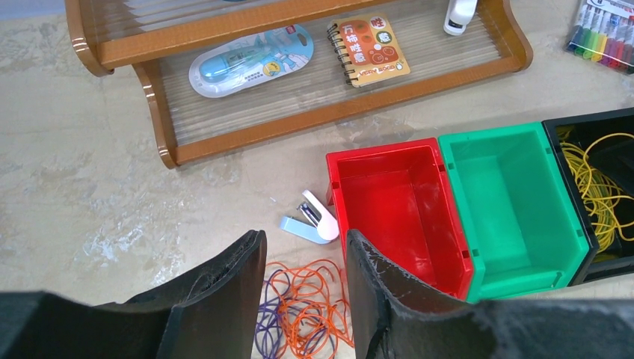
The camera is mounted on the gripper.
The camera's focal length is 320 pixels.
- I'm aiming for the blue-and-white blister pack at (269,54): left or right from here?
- Left.
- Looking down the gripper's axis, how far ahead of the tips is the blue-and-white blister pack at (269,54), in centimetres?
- Around 32.9 cm.
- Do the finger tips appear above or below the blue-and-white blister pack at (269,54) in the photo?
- Below.
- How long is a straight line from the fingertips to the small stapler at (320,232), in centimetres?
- Around 21.4 cm.
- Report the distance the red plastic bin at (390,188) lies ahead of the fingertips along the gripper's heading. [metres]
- Around 0.184 m.
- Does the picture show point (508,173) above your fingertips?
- Yes.
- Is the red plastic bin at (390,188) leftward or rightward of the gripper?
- Right.
